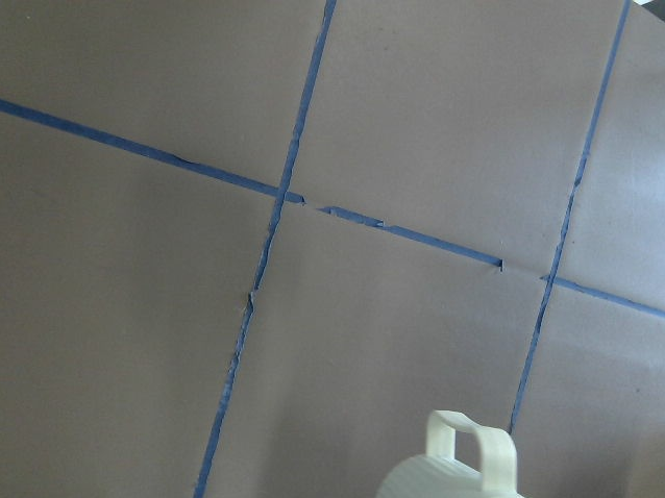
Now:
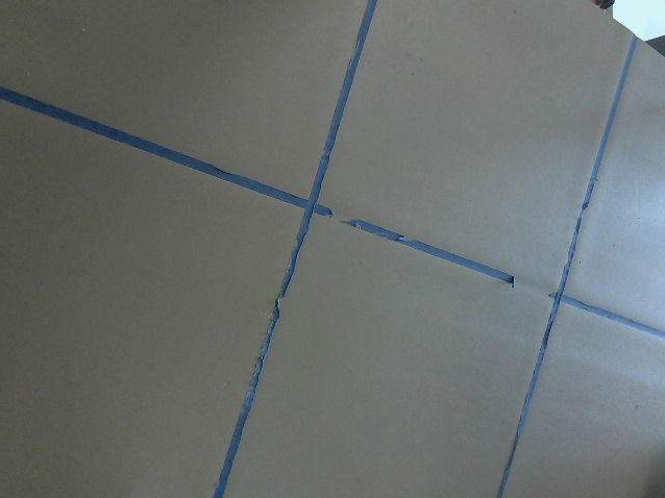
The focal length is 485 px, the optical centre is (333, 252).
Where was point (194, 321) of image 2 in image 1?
[162, 318]
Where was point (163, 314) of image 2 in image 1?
[128, 312]
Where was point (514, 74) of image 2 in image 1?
[497, 46]
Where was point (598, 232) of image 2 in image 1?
[593, 210]
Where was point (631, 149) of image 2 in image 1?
[626, 121]
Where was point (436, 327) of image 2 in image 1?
[421, 315]
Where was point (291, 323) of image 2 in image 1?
[266, 317]
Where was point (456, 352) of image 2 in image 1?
[443, 340]
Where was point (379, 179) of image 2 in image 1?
[355, 163]
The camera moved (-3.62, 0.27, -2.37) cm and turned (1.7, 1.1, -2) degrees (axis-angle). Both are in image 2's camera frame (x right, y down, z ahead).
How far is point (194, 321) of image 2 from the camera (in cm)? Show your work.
In image 1: (162, 318)
Lens distortion: small
Without the rotation = (162, 318) rotated by (-1.7, -1.1, 2) degrees = (148, 327)
Shift in x = 148 − 194 = -46 px
Pixels from centre = 148 − 333 = -185 px
Depth = (focal length × move right − pixels from centre × move ahead) ÷ shift = (485 × (-3.62) − (-185) × (-2.37)) ÷ (-46) = (-1755.7 − 438.45) ÷ (-46) = -2194.15 ÷ (-46) = 47.7 cm
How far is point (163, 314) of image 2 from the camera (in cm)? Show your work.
In image 1: (128, 312)
Lens distortion: small
Without the rotation = (128, 312) rotated by (-1.7, -1.1, 2) degrees = (114, 320)
Shift in x = 114 − 163 = -49 px
Pixels from centre = 114 − 333 = -219 px
Depth = (focal length × move right − pixels from centre × move ahead) ÷ shift = (485 × (-3.62) − (-219) × (-2.37)) ÷ (-49) = (-1755.7 − 519.03) ÷ (-49) = -2274.73 ÷ (-49) = 46.4 cm
